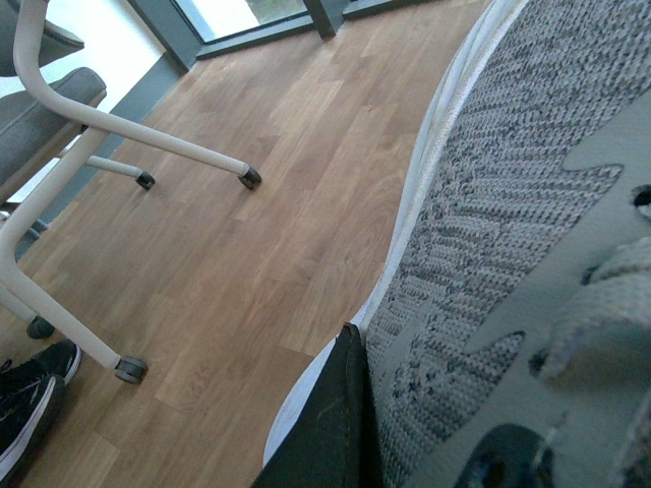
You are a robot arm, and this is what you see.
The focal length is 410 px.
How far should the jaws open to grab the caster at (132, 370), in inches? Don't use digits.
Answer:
two inches
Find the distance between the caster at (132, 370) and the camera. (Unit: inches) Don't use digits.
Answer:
thirty-one inches
